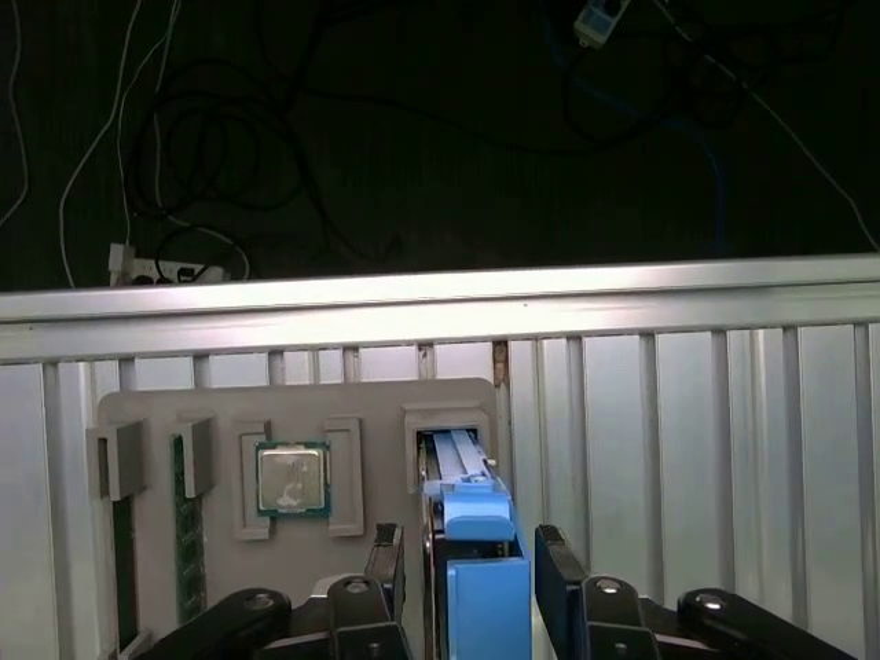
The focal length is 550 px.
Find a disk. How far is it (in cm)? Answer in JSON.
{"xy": [484, 598], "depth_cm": 13.2}
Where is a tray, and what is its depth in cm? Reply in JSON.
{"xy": [208, 404], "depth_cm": 27.9}
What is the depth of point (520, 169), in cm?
111.5
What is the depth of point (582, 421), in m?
0.293
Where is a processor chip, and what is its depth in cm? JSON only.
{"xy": [292, 479], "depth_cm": 26.9}
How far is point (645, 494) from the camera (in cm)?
29.4
